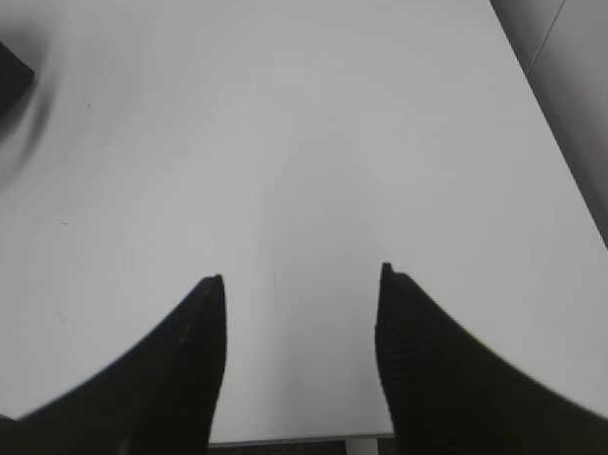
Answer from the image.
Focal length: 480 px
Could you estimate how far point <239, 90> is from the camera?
The distance from the camera to point <239, 90> is 47.6 centimetres.
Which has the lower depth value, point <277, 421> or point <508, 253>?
Comparing point <277, 421> and point <508, 253>, the smaller distance from the camera belongs to point <277, 421>.
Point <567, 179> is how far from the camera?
Along the camera's viewing axis, point <567, 179> is 41.7 centimetres out.
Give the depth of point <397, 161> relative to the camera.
The distance between the lens and point <397, 161> is 42.9 centimetres.
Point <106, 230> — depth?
The z-distance from the camera to point <106, 230> is 38.8 centimetres.
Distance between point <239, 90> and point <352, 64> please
The distance separating point <239, 90> and point <352, 64> is roughly 12.2 centimetres.
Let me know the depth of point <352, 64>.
The distance from the camera to point <352, 64> is 50.0 centimetres.
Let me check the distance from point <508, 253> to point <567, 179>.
From point <508, 253> to point <567, 179> it is 10.0 centimetres.
